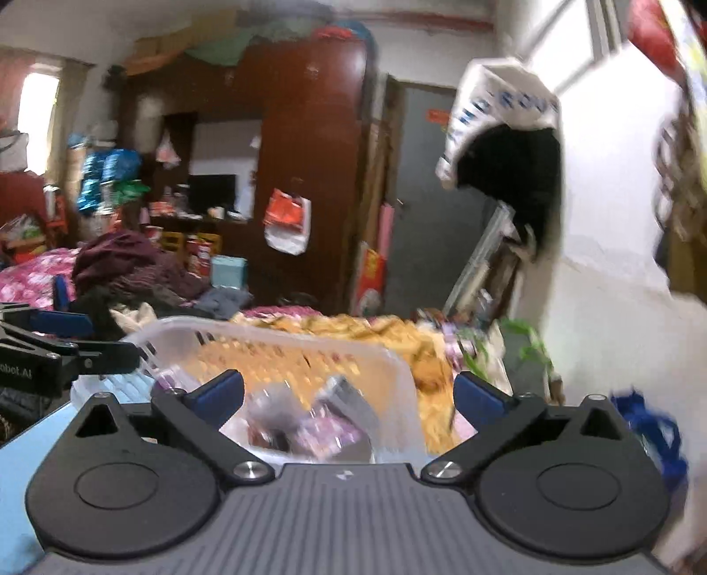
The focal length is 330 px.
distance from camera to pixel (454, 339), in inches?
45.8 in
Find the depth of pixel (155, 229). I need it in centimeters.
264.7 cm
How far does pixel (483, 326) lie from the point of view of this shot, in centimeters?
151.1 cm
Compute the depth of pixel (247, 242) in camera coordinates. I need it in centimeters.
260.8 cm
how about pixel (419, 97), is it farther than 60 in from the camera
yes
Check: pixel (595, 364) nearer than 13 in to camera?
no
